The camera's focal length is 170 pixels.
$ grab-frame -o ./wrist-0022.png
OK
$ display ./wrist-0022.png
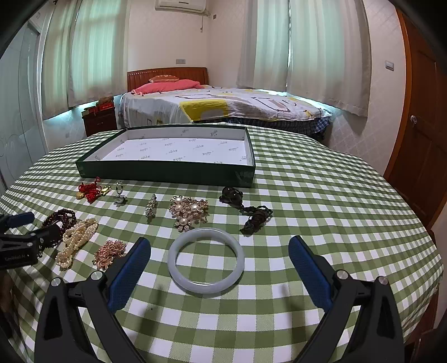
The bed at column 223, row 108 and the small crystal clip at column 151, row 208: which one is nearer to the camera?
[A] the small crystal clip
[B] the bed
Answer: [A]
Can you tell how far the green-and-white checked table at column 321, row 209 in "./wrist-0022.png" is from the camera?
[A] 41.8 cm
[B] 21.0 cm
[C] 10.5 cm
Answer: [B]
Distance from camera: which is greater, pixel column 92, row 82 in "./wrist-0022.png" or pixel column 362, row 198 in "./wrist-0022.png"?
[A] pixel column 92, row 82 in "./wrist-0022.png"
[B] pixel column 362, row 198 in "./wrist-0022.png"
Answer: [A]
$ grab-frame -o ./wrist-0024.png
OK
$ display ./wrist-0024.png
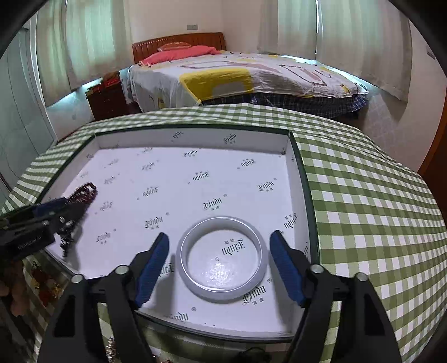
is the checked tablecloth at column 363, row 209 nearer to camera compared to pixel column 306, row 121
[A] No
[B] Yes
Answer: [B]
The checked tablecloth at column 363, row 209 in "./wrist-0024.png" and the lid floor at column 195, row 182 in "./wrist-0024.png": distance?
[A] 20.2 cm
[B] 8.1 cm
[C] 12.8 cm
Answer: [A]
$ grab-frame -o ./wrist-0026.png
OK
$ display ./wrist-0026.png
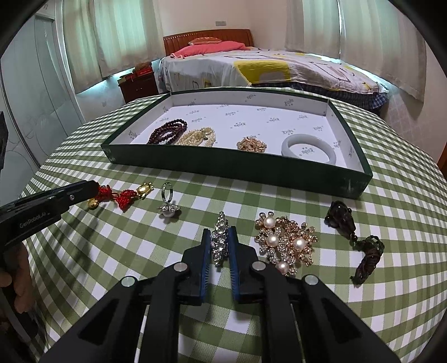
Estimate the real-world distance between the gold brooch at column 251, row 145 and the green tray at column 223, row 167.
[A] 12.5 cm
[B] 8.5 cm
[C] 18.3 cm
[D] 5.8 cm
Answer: [D]
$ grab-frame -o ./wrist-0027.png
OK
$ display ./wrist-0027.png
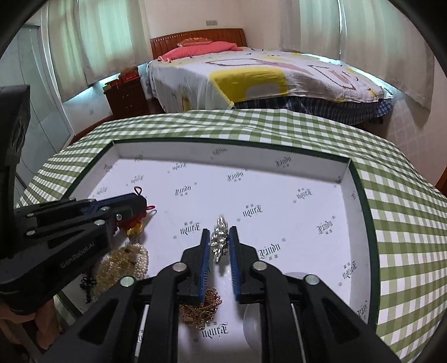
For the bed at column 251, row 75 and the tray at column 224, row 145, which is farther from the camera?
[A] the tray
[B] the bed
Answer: [B]
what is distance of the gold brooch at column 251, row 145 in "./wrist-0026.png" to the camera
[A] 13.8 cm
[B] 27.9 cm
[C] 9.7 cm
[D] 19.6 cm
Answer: [D]
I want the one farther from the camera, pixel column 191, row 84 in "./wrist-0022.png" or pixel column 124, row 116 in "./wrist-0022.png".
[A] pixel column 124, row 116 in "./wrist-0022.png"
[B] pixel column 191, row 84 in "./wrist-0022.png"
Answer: [B]
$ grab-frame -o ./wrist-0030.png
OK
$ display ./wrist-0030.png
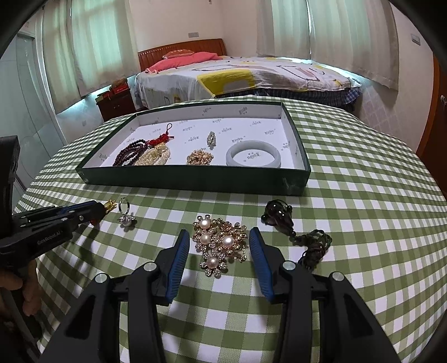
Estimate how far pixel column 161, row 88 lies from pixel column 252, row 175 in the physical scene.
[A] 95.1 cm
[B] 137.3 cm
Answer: [A]
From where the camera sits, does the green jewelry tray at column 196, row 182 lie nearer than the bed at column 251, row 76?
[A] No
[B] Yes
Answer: [B]
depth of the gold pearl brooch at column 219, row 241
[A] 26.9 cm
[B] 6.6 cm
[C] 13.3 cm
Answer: [C]
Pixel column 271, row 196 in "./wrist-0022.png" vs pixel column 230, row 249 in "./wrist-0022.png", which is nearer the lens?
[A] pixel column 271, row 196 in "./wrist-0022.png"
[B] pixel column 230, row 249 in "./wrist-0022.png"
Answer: [B]
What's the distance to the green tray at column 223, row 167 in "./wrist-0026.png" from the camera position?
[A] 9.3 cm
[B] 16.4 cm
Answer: [B]
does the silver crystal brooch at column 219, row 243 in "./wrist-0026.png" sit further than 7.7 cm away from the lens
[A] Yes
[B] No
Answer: [A]
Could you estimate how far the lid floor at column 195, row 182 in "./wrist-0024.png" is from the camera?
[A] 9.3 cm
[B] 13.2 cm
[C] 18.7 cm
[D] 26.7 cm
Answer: [C]
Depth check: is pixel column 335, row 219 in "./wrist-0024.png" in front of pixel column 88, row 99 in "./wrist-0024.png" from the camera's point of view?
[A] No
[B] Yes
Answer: [B]
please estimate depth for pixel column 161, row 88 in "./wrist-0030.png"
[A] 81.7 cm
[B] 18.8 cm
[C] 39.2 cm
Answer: [A]
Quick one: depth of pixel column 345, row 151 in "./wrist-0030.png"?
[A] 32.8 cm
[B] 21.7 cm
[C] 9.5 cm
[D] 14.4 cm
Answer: [B]
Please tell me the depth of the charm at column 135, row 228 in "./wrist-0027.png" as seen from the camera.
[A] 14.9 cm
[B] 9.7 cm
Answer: [A]
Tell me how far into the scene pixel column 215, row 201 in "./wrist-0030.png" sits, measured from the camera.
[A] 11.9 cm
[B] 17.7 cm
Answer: [B]
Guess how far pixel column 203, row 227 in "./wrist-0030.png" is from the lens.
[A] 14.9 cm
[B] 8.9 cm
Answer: [A]
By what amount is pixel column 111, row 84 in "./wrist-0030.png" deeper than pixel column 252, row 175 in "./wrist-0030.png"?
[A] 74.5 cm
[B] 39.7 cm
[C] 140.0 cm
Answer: [C]
